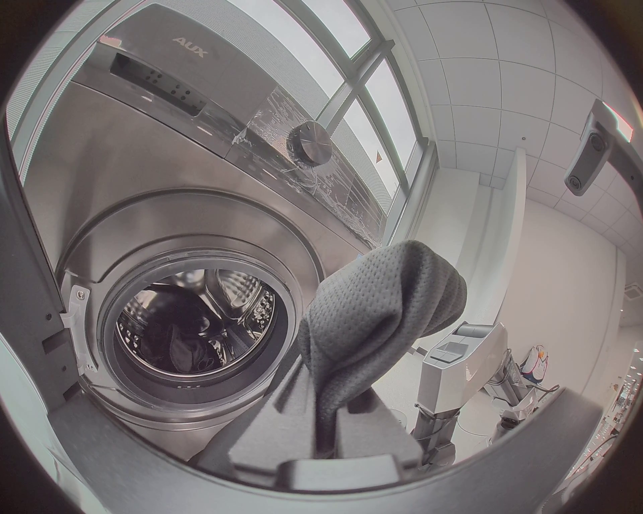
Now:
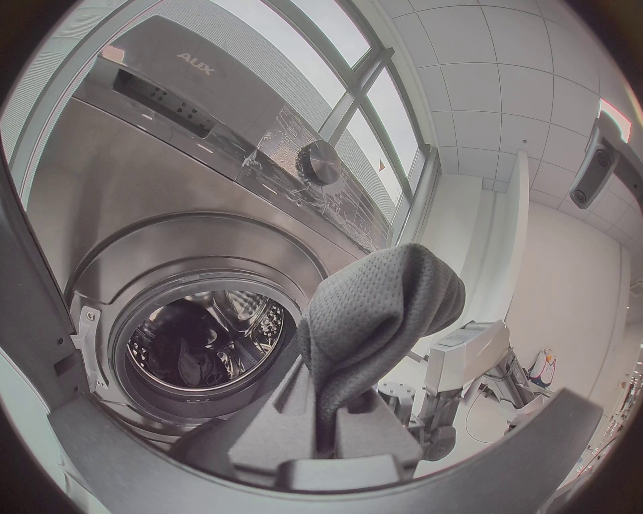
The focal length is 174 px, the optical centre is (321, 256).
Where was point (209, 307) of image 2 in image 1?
[202, 294]
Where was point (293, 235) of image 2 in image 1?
[283, 215]
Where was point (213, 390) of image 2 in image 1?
[204, 376]
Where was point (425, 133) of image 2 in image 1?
[424, 126]
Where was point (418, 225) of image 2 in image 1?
[414, 218]
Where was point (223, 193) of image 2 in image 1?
[213, 170]
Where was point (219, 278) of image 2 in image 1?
[207, 257]
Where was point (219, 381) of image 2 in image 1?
[210, 367]
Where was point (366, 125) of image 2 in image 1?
[363, 116]
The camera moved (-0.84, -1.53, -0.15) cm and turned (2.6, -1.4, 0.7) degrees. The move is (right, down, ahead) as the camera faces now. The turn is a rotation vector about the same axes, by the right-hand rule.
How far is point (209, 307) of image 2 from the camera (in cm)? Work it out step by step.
Match in image 1: (202, 294)
Lens distortion: too large to triangulate
Estimated depth ≈ 44.7 cm
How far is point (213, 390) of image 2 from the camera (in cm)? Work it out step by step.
Match in image 1: (204, 376)
Lens distortion: too large to triangulate
Estimated depth ≈ 28.6 cm
